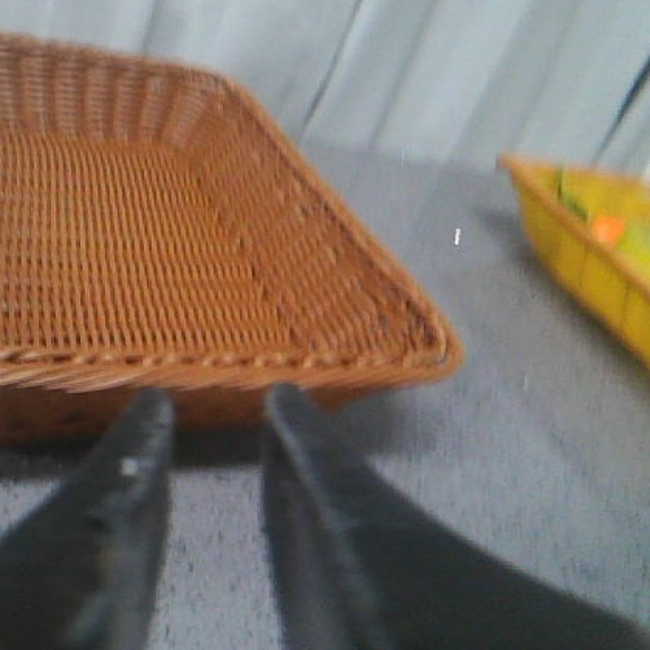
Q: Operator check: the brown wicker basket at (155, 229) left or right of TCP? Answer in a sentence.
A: The brown wicker basket at (155, 229) lies to the gripper's left.
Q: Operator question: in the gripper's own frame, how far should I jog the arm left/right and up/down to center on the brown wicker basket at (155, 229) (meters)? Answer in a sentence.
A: The in-plane displacement from the gripper axis to the brown wicker basket at (155, 229) amounts to 0.031 m left and 0.072 m down.
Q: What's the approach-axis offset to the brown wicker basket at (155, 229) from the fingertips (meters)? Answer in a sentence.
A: The brown wicker basket at (155, 229) lies ahead of the gripper tips, along the gripper axis, by 0.340 m.
